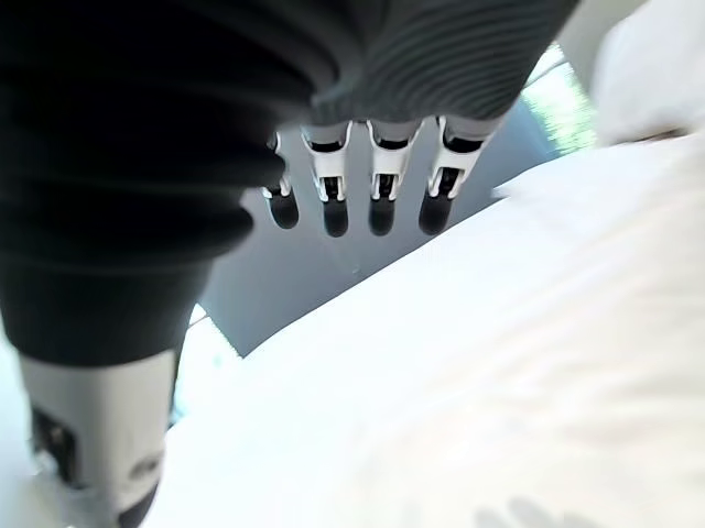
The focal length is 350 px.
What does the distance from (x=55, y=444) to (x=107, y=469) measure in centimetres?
1.1

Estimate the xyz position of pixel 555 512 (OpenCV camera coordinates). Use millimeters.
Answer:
(121, 127, 191)

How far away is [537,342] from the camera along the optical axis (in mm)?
327

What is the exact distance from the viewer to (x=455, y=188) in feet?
0.52

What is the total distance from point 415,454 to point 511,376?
0.11 m

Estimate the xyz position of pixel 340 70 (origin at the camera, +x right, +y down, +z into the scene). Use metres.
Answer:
(0.001, -0.040, 0.066)

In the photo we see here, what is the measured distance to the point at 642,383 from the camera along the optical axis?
0.760 ft

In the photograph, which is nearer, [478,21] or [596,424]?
[478,21]

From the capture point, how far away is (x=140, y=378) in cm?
7.2

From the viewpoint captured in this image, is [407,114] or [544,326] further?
[544,326]

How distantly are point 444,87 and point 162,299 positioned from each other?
77 mm

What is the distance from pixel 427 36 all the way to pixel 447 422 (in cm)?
29.8

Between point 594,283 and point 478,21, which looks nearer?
point 478,21

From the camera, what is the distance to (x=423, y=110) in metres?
0.09

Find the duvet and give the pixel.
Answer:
(496, 364)

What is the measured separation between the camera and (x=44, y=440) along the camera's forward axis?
72 mm

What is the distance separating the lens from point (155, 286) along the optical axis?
6.5 centimetres

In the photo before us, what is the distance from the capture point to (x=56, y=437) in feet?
0.23
